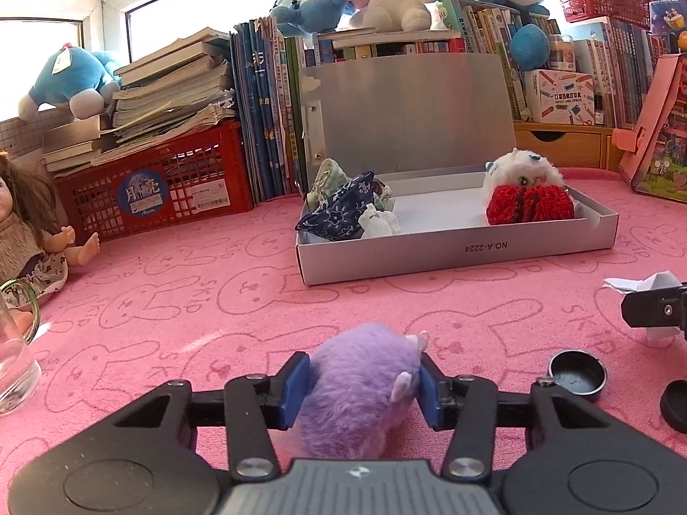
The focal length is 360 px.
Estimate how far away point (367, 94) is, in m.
0.48
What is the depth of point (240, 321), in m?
0.25
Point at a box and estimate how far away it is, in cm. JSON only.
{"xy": [557, 96], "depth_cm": 47.9}
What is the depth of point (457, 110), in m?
0.48
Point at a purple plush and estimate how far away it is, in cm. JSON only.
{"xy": [363, 379], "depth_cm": 12.4}
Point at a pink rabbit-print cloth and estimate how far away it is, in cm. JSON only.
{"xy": [208, 303], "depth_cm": 27.8}
